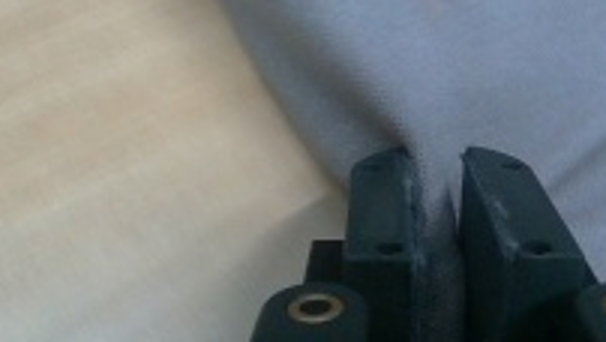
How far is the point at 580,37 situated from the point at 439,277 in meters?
0.066

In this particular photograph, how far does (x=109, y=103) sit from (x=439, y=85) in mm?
64

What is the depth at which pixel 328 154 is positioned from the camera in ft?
0.359

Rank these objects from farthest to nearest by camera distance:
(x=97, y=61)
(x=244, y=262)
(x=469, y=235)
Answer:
(x=97, y=61) > (x=244, y=262) > (x=469, y=235)

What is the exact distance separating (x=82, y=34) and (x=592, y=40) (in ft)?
0.345

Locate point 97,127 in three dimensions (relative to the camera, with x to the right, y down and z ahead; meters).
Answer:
(-0.039, -0.008, 0.130)

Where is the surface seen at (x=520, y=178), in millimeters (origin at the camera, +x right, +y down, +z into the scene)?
(31, 1, 90)

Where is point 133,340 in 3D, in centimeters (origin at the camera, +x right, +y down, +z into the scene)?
(-2.7, 2.7, 10.8)

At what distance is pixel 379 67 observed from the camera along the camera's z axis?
0.116 meters

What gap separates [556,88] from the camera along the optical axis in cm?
11.9

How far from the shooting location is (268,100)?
121 mm

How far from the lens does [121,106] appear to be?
13.2cm

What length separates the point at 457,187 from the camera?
0.103m

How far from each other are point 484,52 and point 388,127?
0.030 m

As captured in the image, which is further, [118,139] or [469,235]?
[118,139]

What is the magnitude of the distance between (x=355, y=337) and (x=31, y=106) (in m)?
0.093

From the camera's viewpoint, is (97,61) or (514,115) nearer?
(514,115)

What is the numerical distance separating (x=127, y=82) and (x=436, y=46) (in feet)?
0.202

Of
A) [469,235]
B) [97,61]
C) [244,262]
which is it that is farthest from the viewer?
[97,61]

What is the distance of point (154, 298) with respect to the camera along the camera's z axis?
111mm

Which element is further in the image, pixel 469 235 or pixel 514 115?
pixel 514 115

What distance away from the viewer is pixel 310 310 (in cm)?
7.2

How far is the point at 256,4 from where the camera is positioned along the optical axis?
0.130 metres
